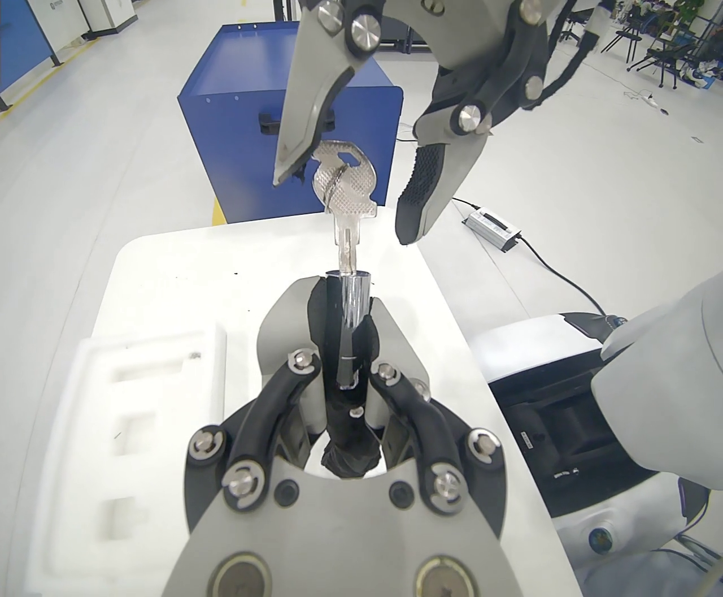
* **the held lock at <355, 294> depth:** 110mm.
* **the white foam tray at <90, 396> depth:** 341mm.
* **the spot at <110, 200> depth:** 1562mm.
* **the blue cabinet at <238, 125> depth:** 497mm.
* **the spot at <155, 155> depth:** 1830mm.
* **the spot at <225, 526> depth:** 51mm.
